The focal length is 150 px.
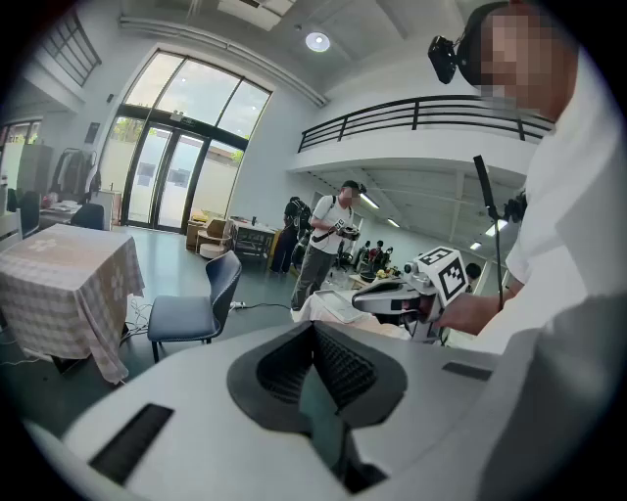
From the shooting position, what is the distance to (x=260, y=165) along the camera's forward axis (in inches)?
136.23

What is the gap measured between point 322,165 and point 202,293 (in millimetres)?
3122

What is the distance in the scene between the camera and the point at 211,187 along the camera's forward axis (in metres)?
3.15

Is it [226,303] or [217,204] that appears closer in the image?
[226,303]

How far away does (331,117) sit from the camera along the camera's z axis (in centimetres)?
305.6

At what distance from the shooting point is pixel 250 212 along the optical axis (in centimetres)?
374.4

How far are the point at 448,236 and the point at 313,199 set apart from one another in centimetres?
494.4

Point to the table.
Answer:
(59, 284)

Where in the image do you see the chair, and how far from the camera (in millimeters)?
[186,313], 696 millimeters

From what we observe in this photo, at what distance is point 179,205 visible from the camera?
282.2 centimetres

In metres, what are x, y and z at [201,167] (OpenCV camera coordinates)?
(-2.698, -2.002, 2.826)

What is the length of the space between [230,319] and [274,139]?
4249mm

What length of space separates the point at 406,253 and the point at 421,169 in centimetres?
402.4

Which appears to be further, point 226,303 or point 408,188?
point 408,188

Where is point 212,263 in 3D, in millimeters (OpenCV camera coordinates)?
(-686, 94, 899)

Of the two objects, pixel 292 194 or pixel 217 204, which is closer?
pixel 217 204

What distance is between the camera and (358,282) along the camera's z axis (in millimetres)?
2583

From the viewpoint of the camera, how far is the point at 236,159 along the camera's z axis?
3278 millimetres

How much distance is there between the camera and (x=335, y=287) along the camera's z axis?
380.4 cm
